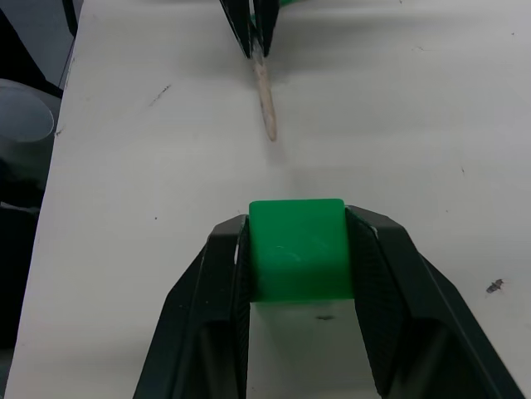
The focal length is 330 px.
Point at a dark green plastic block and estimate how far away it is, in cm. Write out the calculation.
Position in the image: (297, 250)
Edges: (298, 199), (303, 301)
Apparent size = √((303 − 298)² + (301 − 199)²) = 102 px
Real size ≈ 2.7 cm
Distance from the camera = focal length × real size / apparent size = 330 × 2.7 / 102 = 8.7 cm
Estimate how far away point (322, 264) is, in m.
0.08
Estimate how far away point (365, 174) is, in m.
0.13
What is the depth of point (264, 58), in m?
0.13
